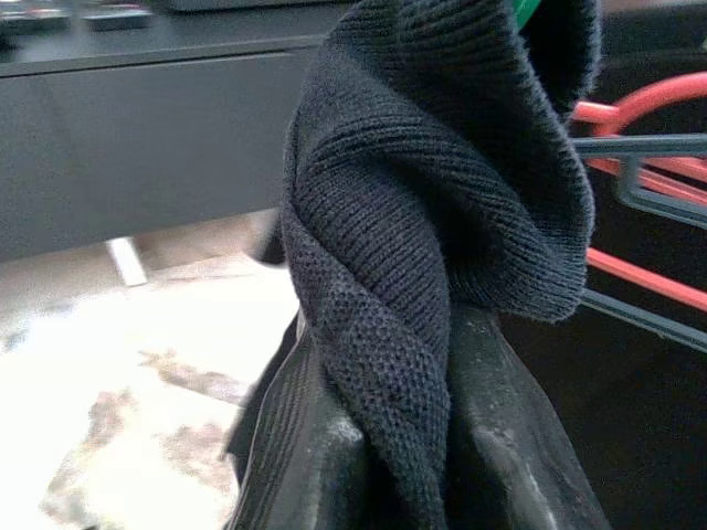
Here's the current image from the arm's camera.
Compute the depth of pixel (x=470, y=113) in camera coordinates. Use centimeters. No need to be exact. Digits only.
6
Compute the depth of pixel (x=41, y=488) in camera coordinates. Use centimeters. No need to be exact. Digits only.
73
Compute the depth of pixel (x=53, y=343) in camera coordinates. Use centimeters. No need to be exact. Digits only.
91
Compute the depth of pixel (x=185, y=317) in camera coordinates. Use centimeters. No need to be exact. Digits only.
98
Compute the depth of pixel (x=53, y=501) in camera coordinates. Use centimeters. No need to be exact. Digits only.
72
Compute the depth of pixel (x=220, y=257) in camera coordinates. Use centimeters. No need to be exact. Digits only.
111
